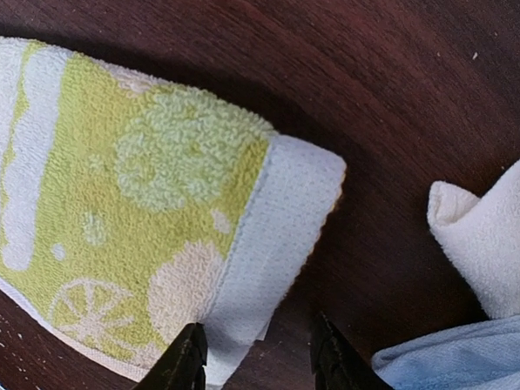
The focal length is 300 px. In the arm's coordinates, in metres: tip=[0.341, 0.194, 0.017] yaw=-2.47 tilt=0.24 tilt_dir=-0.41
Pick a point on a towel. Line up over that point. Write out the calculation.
Towel: pixel (142, 209)
Going straight down, the gripper lands at: (259, 337)
Offset right in the image ~ -0.033 m
Offset up in the image ~ 0.047 m
Image right, in the arm's axes = (cos(yaw), sin(yaw)) = (cos(-2.47), sin(-2.47)) = (-0.783, -0.622)
Image up, in the arm's axes = (-sin(yaw), cos(yaw)) = (0.622, -0.783)
Move = offset right * image right + offset up * image up = -0.033 * (-0.783, -0.622) + 0.047 * (0.622, -0.783) = (0.055, -0.016) m
Target = tip + move = (0.341, 0.194) + (0.055, -0.016) = (0.396, 0.178) m
Distance to move = sqrt(0.055**2 + (-0.016)**2) = 0.057 m
Lined up to begin with (within 0.02 m)? 0.057 >= 0.02, so no
